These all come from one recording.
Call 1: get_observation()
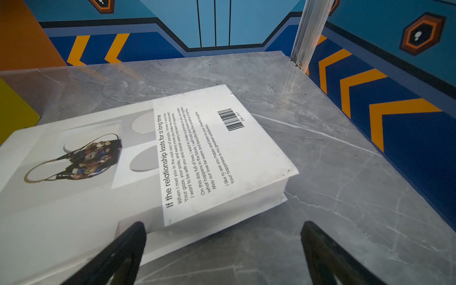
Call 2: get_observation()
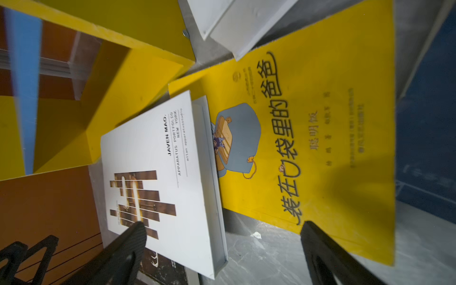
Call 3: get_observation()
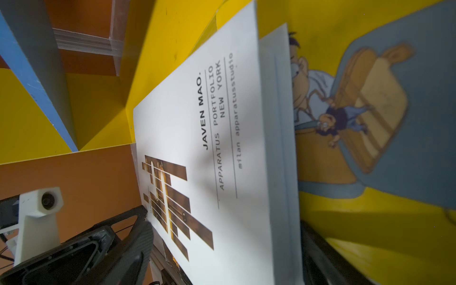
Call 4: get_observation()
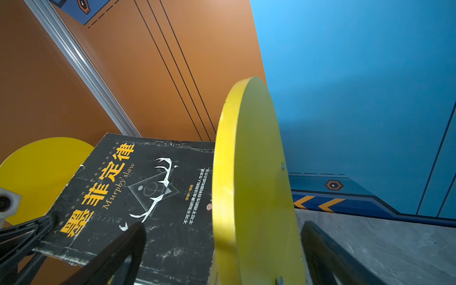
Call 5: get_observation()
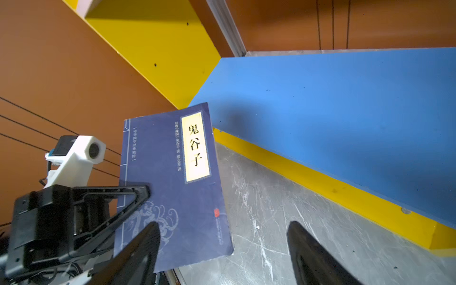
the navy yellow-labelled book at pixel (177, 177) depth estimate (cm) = 20
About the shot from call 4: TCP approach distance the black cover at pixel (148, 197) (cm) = 7
